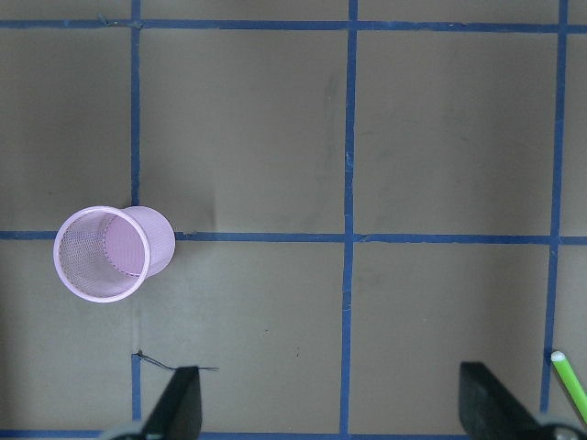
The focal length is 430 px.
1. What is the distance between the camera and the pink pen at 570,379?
49.0 centimetres
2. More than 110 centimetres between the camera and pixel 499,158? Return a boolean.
False
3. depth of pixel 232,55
48.0 centimetres
